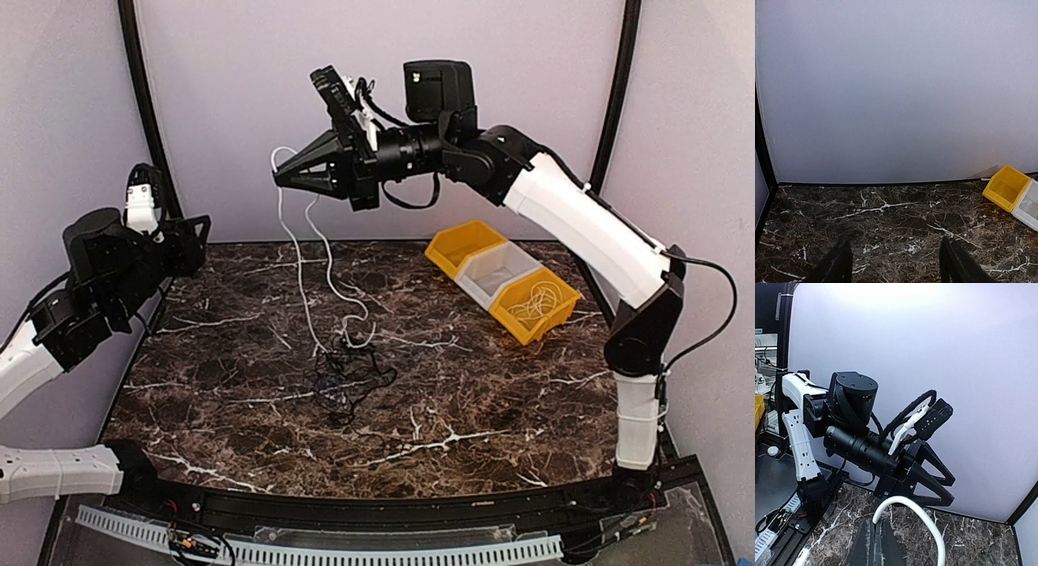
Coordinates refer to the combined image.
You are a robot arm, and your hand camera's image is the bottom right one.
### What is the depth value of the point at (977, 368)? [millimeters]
That's 518 millimeters.

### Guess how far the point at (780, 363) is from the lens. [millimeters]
The point at (780, 363) sits about 588 millimeters away.

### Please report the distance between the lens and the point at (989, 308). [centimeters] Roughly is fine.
The camera is 44 centimeters from the point at (989, 308).

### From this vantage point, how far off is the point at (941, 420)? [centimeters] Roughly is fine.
It's roughly 24 centimeters from the lens.

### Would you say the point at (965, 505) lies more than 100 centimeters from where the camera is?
no

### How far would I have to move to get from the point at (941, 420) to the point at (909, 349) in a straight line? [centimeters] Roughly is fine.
Around 35 centimeters, point to point.

